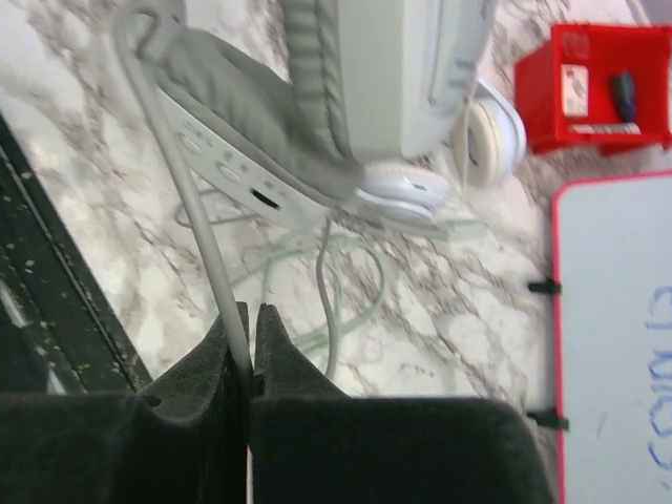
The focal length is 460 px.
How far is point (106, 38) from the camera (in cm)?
48.5
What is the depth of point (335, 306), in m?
0.511
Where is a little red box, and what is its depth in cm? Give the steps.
Location: (631, 47)
Edges: (516, 89), (668, 89)
Size in the image = 668 - 516 = 152 px
Real size: about 16.6 cm
Distance from the camera = focal length * real size / size in the image = 460 * 16.6 / 152 = 50.2 cm
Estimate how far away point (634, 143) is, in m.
0.481
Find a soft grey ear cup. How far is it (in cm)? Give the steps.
Location: (227, 88)
Edges: (170, 49), (358, 184)
Size in the image = sqrt((358 - 170)^2 + (184 - 49)^2) = 231 px
Real size: about 9.6 cm
Distance from the camera = focal length * real size / size in the image = 460 * 9.6 / 231 = 19.1 cm
